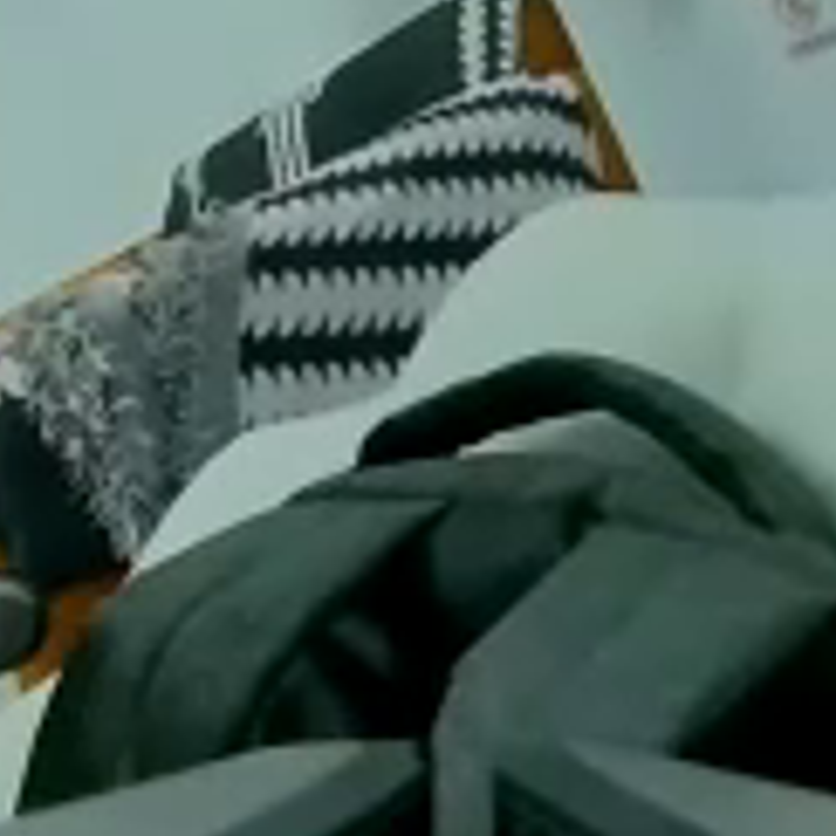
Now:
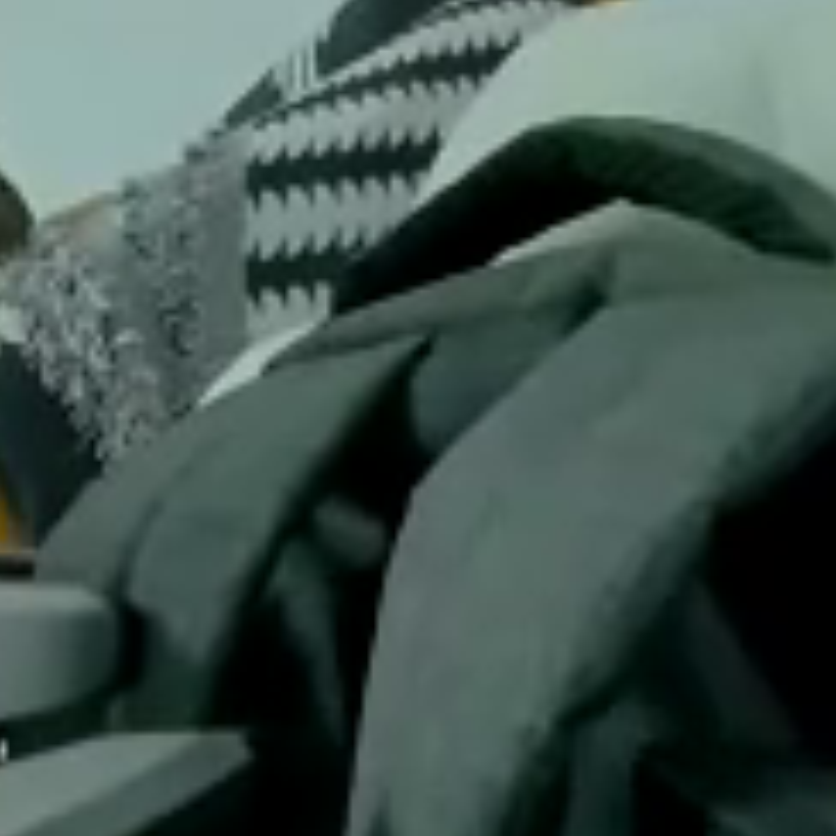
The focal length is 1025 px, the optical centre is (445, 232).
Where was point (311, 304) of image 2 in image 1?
[312, 408]
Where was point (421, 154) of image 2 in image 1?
[411, 257]
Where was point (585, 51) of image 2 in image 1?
[584, 253]
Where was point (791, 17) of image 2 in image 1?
[762, 274]
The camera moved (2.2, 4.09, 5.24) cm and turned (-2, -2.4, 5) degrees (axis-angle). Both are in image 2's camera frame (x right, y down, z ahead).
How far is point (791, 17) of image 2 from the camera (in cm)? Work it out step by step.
Match in image 1: (762, 274)
Lens distortion: too large to triangulate
Depth by eye: about 21.5 cm
